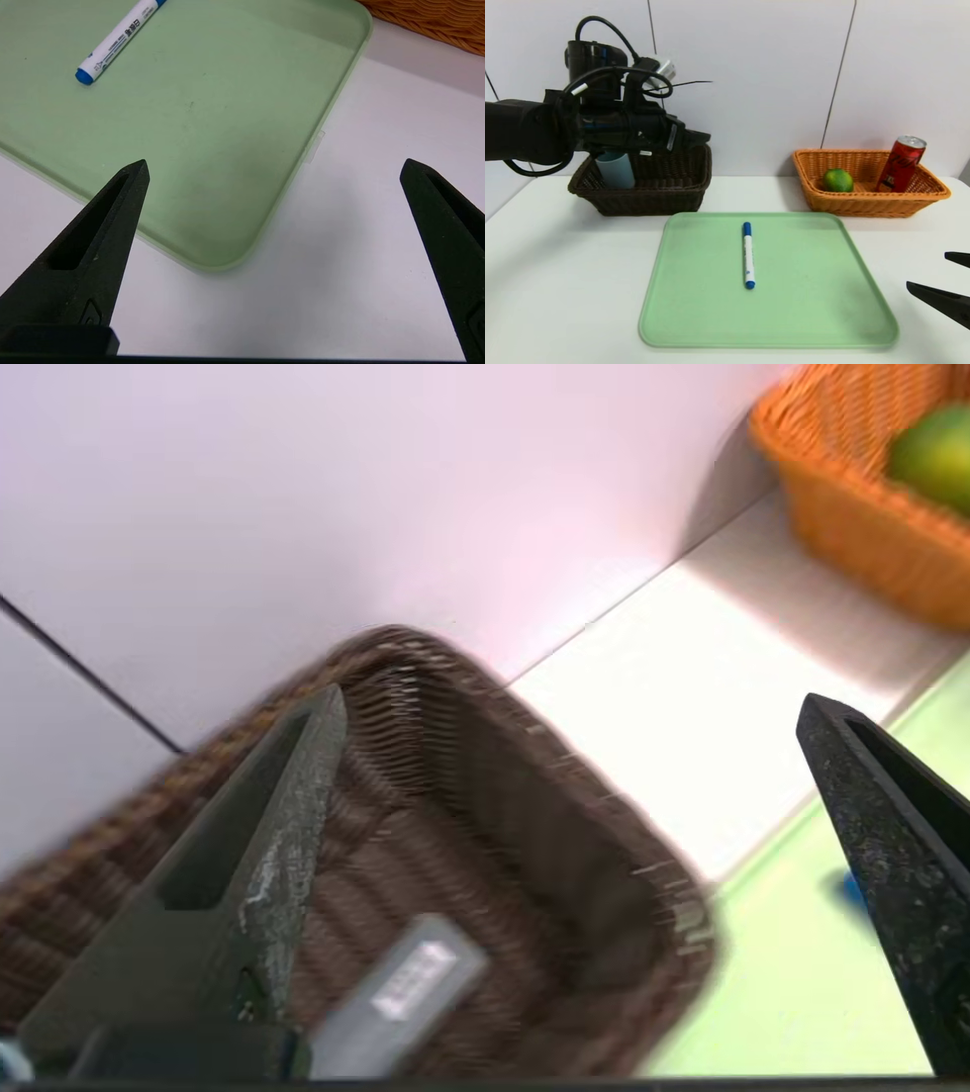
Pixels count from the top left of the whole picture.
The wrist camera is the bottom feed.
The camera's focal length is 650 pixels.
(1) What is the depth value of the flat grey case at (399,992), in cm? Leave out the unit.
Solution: 29.8
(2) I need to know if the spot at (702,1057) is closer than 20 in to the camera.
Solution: yes
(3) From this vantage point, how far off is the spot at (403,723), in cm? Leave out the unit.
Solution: 31.1
